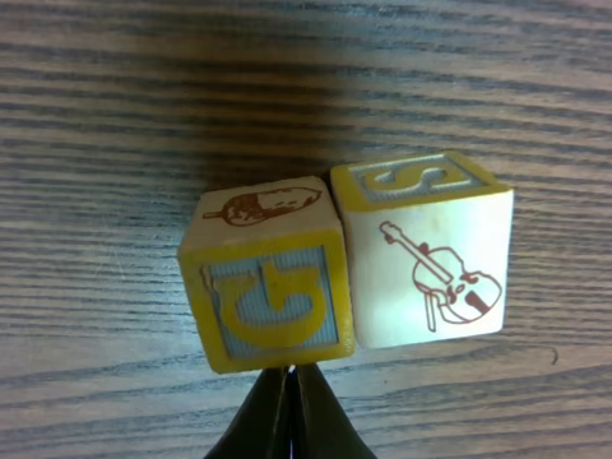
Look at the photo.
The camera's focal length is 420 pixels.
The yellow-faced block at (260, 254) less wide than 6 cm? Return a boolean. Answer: True
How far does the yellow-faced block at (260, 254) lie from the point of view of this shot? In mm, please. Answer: 73
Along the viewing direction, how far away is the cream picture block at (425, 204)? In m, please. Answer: 0.071
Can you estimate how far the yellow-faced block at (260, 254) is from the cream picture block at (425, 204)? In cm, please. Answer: 3.0
